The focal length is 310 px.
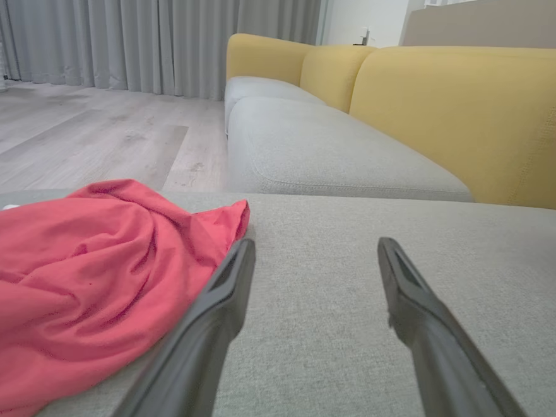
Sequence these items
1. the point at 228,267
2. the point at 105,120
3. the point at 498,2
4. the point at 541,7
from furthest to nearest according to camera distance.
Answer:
the point at 105,120 > the point at 498,2 > the point at 541,7 > the point at 228,267

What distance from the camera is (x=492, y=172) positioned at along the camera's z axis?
70.0 centimetres

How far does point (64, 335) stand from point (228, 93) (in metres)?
2.115

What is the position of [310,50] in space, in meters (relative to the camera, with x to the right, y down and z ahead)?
(0.269, -1.263, 2.505)

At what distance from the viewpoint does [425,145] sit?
961 millimetres

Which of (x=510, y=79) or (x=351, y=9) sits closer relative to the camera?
(x=510, y=79)

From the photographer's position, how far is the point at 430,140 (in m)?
0.944

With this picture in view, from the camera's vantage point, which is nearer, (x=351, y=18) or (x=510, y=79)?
(x=510, y=79)

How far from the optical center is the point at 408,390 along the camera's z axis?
17.6cm

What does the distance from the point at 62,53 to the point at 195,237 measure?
3.786 m

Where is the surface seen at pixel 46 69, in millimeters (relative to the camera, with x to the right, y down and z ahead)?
(-2180, -1313, 3166)

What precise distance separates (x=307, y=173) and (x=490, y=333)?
46.3cm

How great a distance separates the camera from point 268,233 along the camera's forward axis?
1.066 feet

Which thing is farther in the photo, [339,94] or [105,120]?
[105,120]

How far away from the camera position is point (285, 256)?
0.287m

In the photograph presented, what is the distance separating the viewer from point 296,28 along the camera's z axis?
10.979ft

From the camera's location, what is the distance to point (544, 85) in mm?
601

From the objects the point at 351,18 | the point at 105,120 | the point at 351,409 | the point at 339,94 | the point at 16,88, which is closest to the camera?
the point at 351,409

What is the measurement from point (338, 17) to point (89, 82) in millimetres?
2477

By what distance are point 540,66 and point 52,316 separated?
0.922 m

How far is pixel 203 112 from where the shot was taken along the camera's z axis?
2.806 metres

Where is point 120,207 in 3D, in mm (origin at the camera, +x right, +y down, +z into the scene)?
(-114, -1, 238)

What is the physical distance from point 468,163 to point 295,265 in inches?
28.56
